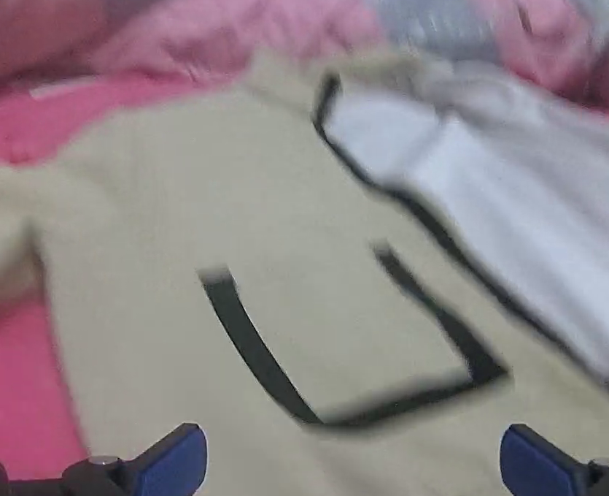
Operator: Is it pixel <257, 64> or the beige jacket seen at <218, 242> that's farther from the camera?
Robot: Pixel <257, 64>
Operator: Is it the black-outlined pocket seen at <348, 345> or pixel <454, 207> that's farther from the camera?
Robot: Pixel <454, 207>
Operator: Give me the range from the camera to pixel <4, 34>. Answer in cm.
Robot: 48.2 centimetres
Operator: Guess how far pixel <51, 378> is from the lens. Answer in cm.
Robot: 20.9 centimetres
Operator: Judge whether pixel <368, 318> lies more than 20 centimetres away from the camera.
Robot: Yes
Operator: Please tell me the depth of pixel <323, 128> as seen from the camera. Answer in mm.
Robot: 468 millimetres
